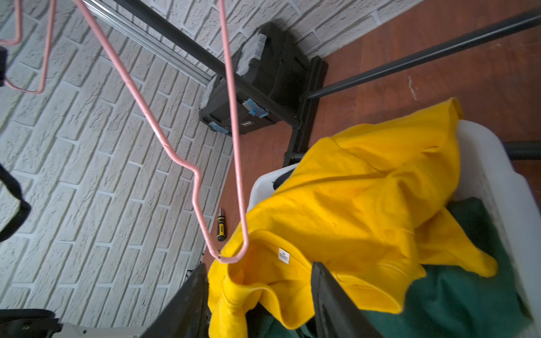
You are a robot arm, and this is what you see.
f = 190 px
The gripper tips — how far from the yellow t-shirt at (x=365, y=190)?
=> 15 centimeters
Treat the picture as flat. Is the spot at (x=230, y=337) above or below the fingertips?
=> below
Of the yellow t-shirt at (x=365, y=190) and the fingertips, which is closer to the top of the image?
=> the yellow t-shirt at (x=365, y=190)
